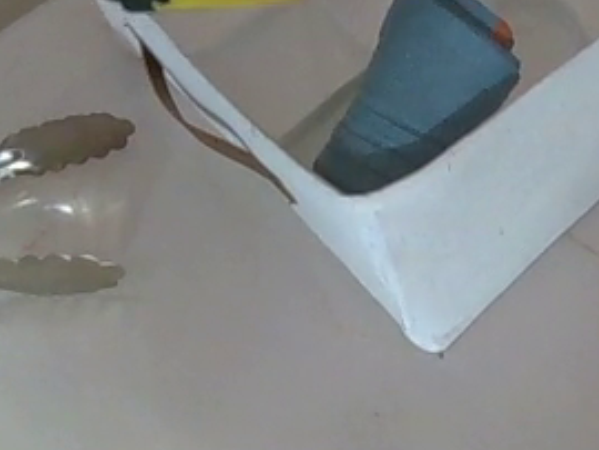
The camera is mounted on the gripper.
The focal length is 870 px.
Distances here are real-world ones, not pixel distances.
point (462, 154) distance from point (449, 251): 0.05 m
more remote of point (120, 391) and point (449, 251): point (120, 391)
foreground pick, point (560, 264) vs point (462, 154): point (462, 154)
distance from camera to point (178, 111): 0.54 m
